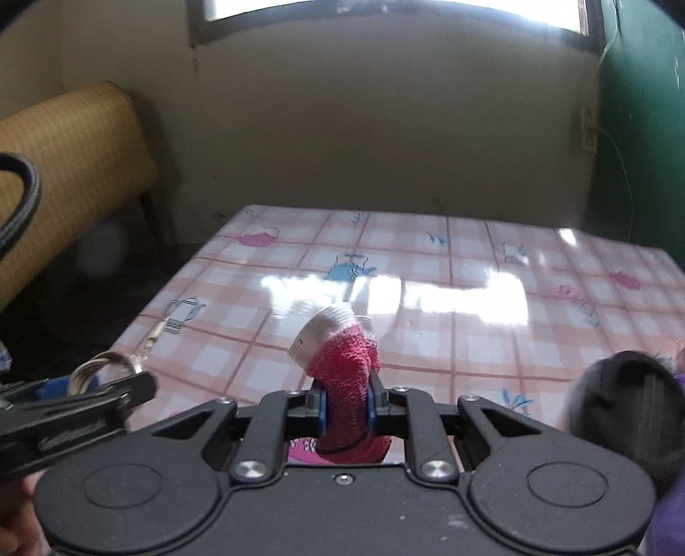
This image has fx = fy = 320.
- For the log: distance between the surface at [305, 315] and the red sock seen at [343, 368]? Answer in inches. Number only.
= 8.3
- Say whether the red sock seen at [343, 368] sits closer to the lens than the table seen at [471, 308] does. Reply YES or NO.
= YES.
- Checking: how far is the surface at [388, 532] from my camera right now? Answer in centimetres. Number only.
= 4.0
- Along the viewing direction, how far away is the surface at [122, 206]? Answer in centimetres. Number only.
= 73.7
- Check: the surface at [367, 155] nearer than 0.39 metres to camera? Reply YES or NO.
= NO.
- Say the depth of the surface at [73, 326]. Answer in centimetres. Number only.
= 82.0
